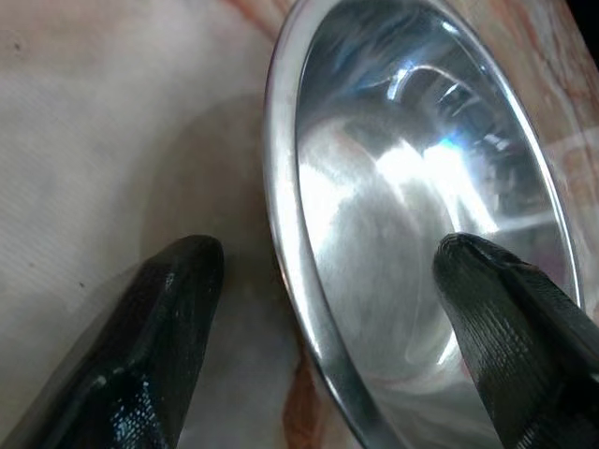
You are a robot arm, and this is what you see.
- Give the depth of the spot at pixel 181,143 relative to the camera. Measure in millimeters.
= 108
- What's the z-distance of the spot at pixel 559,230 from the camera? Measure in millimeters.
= 174
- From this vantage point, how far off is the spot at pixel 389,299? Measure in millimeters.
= 144
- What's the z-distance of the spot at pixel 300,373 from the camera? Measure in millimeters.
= 116
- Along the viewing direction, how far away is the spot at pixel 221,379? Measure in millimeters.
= 98
